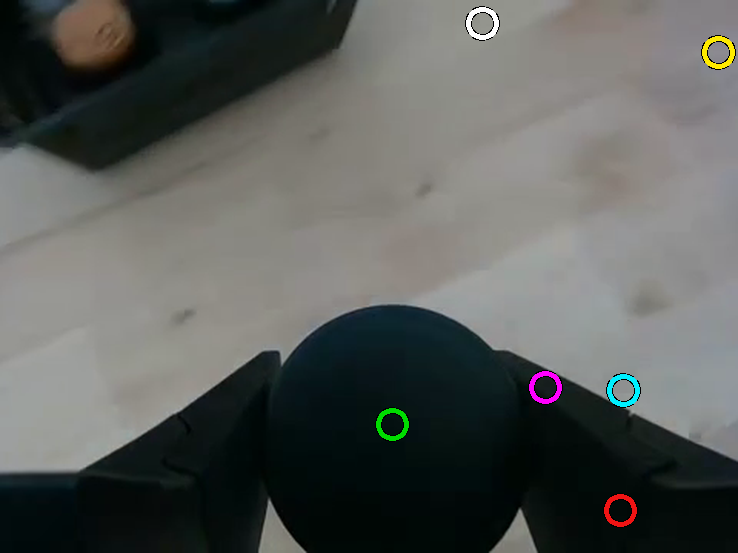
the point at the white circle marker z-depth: 24.0cm
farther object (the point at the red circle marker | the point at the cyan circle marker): the point at the cyan circle marker
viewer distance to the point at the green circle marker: 8.2cm
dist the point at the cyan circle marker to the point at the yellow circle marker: 16.7cm
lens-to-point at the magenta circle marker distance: 8.7cm
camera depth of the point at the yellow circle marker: 24.0cm
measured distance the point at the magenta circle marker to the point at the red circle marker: 2.5cm
